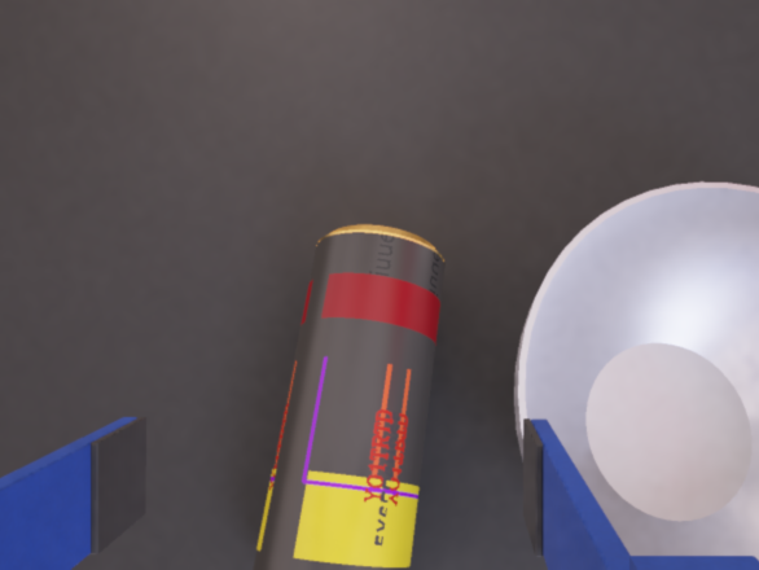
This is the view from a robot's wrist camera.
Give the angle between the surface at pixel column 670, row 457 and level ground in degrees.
About 0 deg.
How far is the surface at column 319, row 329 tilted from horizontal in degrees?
About 43 deg.
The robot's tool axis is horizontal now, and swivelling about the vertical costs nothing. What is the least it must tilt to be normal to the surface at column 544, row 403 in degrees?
About 40 deg.
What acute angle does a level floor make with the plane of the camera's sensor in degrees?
About 19 deg.
